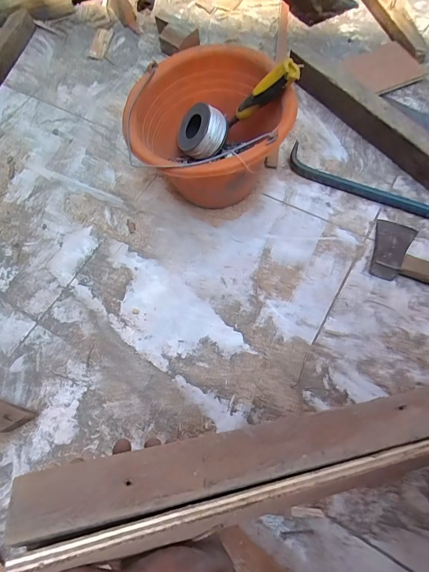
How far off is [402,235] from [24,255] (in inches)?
25.43

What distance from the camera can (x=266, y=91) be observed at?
19.32 inches

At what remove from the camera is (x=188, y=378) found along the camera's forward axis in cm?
50.4

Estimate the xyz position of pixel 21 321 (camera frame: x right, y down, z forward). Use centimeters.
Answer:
(-32.0, 5.9, 56.2)

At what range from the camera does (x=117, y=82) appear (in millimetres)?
780

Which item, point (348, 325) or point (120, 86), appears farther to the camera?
point (120, 86)

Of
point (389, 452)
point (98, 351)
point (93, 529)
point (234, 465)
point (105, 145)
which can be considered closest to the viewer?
point (93, 529)

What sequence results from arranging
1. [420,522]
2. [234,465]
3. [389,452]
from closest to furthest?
[234,465] < [389,452] < [420,522]

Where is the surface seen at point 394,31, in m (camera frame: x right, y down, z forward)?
(0.386, -0.547, 0.733)

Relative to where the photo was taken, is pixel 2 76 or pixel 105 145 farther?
pixel 2 76

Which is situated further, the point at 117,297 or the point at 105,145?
the point at 105,145

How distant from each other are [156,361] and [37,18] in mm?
960

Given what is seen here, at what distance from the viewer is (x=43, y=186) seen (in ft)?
2.212

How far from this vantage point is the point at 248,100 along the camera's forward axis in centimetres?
52.0

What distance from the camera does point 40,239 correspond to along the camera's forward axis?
2.047ft

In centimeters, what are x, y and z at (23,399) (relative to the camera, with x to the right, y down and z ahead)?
(-28.6, 17.1, 51.0)

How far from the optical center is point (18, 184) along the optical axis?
0.680 meters

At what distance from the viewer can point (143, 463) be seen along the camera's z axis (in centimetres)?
22.9

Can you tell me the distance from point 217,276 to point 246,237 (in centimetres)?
8.7

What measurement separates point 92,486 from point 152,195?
0.521 meters

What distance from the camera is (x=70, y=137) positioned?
72.4 cm

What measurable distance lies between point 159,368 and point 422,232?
1.553 feet

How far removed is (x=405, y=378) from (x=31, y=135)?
2.750 ft
